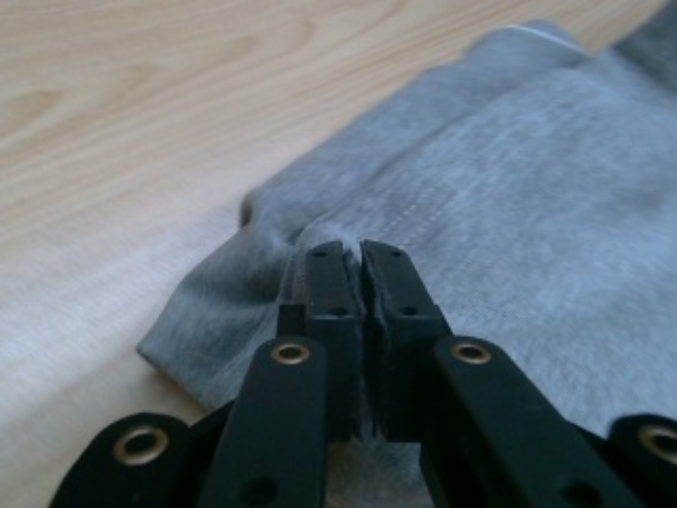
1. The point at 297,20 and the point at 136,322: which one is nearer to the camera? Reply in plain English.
The point at 136,322 is in front.
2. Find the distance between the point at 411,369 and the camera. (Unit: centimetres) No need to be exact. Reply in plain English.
Close to 7cm.
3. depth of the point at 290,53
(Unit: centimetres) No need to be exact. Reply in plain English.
Roughly 20cm from the viewpoint.
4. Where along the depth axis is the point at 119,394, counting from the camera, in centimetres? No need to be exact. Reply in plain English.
12cm from the camera.
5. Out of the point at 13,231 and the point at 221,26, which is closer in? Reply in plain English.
Looks like the point at 13,231.
